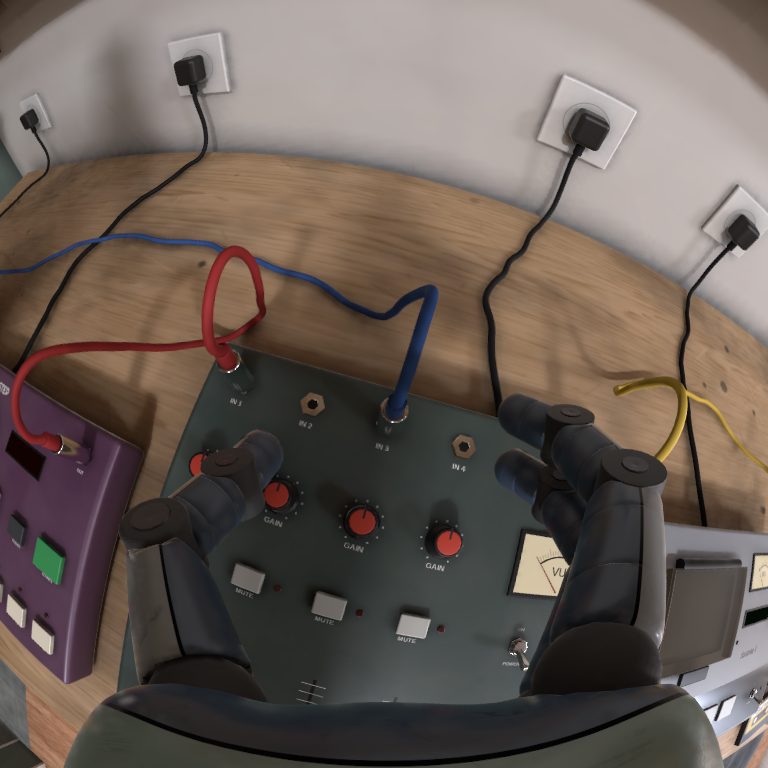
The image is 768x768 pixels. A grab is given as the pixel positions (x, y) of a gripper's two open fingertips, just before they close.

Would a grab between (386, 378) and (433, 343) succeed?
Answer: No

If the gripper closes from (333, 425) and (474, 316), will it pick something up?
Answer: Yes

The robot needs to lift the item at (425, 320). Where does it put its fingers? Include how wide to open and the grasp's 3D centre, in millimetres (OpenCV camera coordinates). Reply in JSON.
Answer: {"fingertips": [[380, 351], [441, 370]], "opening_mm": 28, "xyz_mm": [12, -10, 153]}

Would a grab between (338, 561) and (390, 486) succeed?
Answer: Yes

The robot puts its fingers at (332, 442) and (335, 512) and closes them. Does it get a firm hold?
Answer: No

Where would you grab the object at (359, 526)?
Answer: [[358, 486], [365, 557]]

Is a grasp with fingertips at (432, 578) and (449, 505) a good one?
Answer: Yes

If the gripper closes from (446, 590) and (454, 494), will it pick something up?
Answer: Yes

